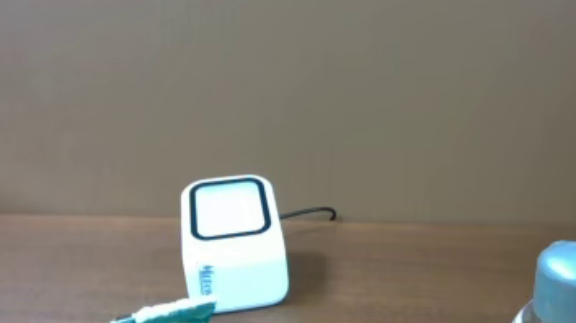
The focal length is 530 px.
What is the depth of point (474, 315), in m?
0.449
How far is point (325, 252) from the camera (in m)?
0.568
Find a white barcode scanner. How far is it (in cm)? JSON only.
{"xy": [235, 265], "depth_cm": 45.7}
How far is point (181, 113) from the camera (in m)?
0.618
